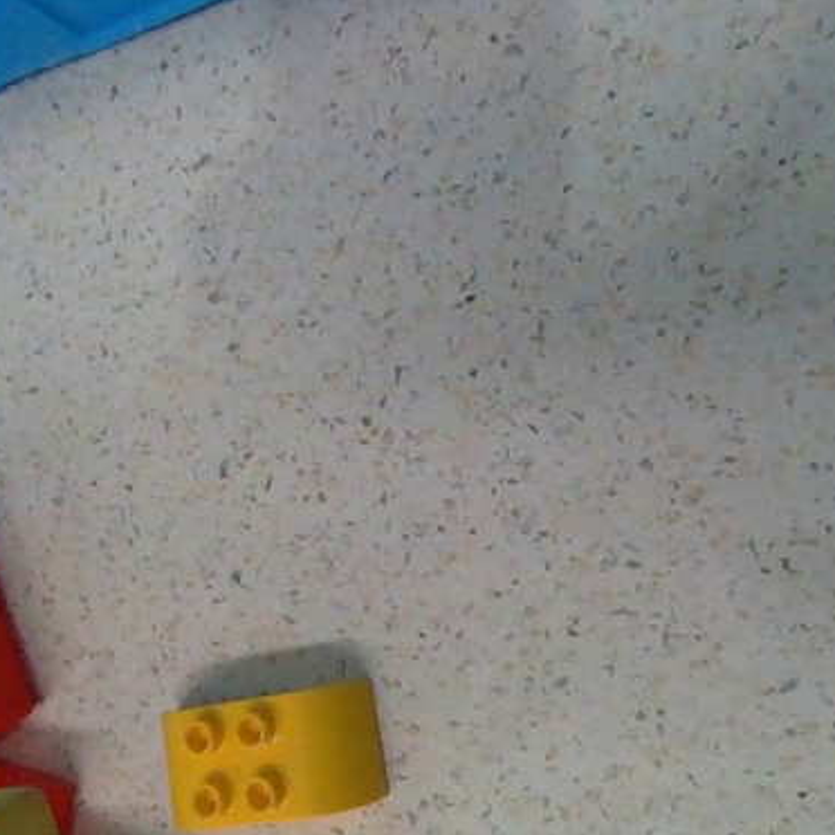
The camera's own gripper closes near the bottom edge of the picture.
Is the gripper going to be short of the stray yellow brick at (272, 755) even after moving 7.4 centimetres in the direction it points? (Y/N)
Y
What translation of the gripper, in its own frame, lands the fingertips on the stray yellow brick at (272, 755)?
5.3 centimetres to the left / 8.2 centimetres down / 10.2 centimetres forward
